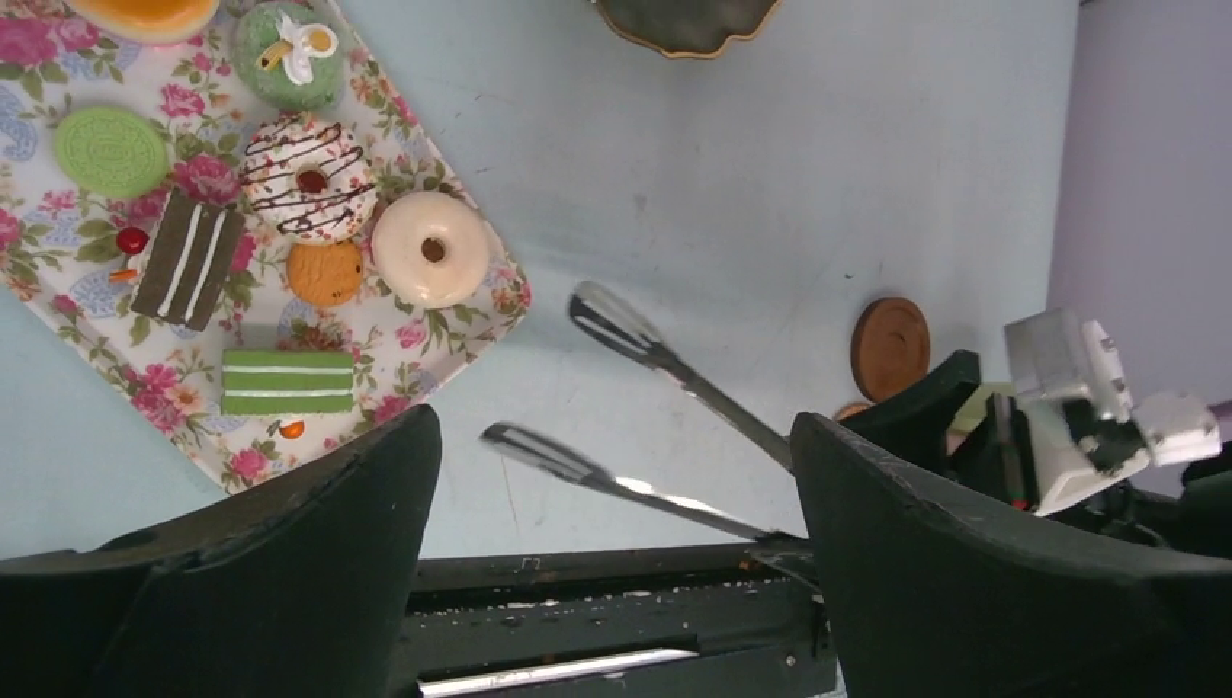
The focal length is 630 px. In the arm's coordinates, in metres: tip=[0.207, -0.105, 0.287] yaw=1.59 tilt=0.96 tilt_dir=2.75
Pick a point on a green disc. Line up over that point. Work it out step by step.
Green disc: at (109, 146)
Going straight down, the gripper lands at: (398, 366)
Gap right in the picture ≈ -0.140 m
Gap up in the picture ≈ 0.115 m
Picture right, in the arm's axes = (cos(yaw), sin(yaw)) = (cos(1.59), sin(1.59)) = (-0.019, 1.000)
Picture up, in the arm's axes = (-sin(yaw), cos(yaw)) = (-1.000, -0.019)
Move = gap right × picture right + gap up × picture up = -0.140 × (-0.019, 1.000) + 0.115 × (-1.000, -0.019) = (-0.112, -0.142) m
Goal = tip + move = (0.207, -0.105) + (-0.112, -0.142) = (0.095, -0.247) m
Length of the move = √((-0.112)² + (-0.142)²) = 0.181 m
Already lined up (within 0.02 m)? 0.181 ≥ 0.02, so no
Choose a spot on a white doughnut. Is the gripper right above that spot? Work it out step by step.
White doughnut: at (429, 236)
Going straight down, the gripper lands at: (398, 366)
Gap right in the picture ≈ 0.013 m
Gap up in the picture ≈ 0.078 m
Picture right, in the arm's axes = (cos(yaw), sin(yaw)) = (cos(1.59), sin(1.59)) = (-0.019, 1.000)
Picture up, in the arm's axes = (-sin(yaw), cos(yaw)) = (-1.000, -0.019)
Move = gap right × picture right + gap up × picture up = 0.013 × (-0.019, 1.000) + 0.078 × (-1.000, -0.019) = (-0.078, 0.012) m
Goal = tip + move = (0.207, -0.105) + (-0.078, 0.012) = (0.129, -0.093) m
Length of the move = √((-0.078)² + 0.012²) = 0.079 m
Lined up (within 0.02 m)? 0.079 ≥ 0.02, so no
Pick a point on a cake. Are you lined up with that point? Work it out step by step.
Cake: at (279, 384)
Going straight down, the gripper lands at: (398, 366)
Gap right in the picture ≈ -0.067 m
Gap up in the picture ≈ -0.007 m
Picture right, in the arm's axes = (cos(yaw), sin(yaw)) = (cos(1.59), sin(1.59)) = (-0.019, 1.000)
Picture up, in the arm's axes = (-sin(yaw), cos(yaw)) = (-1.000, -0.019)
Move = gap right × picture right + gap up × picture up = -0.067 × (-0.019, 1.000) + (-0.007) × (-1.000, -0.019) = (0.008, -0.067) m
Goal = tip + move = (0.207, -0.105) + (0.008, -0.067) = (0.215, -0.172) m
Length of the move = √(0.008² + (-0.067)²) = 0.067 m
Lined up (within 0.02 m)? 0.067 ≥ 0.02, so no
